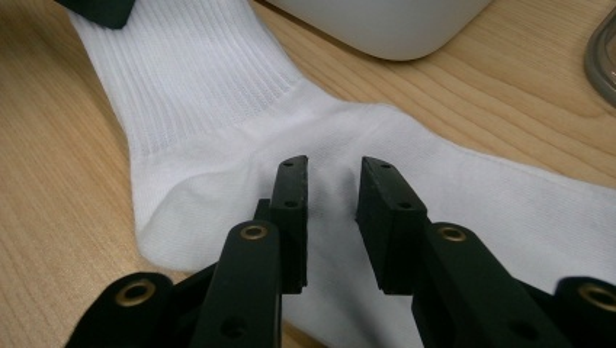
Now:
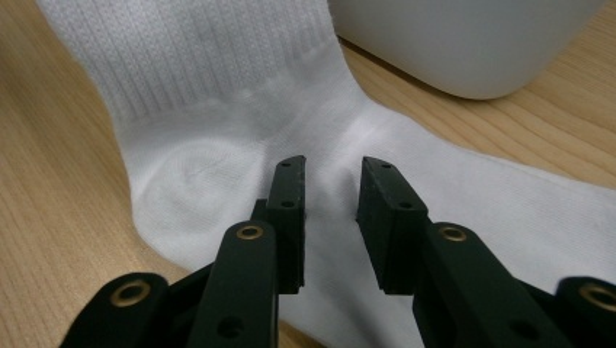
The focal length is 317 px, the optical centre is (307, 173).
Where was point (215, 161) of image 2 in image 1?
[148, 118]
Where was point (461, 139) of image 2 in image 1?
[382, 97]
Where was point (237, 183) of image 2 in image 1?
[167, 137]
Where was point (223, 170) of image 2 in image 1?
[155, 126]
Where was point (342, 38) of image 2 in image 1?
[281, 9]
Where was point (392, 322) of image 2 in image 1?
moved
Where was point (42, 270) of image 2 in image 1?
out of view
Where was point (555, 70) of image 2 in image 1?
[478, 36]
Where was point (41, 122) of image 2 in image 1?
out of view
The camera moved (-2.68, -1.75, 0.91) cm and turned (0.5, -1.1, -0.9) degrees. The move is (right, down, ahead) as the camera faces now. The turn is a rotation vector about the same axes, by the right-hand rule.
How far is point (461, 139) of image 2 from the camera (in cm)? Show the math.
Same point in image 1: (382, 97)
Lens distortion: small
Without the rotation = (382, 97) rotated by (-0.5, 1.1, 0.9) degrees = (389, 101)
Parallax in x = 389 - 461 = -72 px
Pixels from centre = 389 - 307 = 82 px
Depth = (focal length * move right - pixels from centre * move ahead) / parallax = (317 * (-2.68) - 82 * 0.91) / (-72) = (-849.56 - 74.62) / (-72) = -924.18 / (-72) = 12.8 cm
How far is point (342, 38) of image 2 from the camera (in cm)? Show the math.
Same point in image 1: (281, 9)
Lens distortion: small
Without the rotation = (281, 9) rotated by (-0.5, 1.1, 0.9) degrees = (290, 12)
Parallax in x = 290 - 342 = -52 px
Pixels from centre = 290 - 307 = -17 px
Depth = (focal length * move right - pixels from centre * move ahead) / parallax = (317 * (-2.68) - (-17) * 0.91) / (-52) = (-849.56 - (-15.47)) / (-52) = -834.09 / (-52) = 16.0 cm
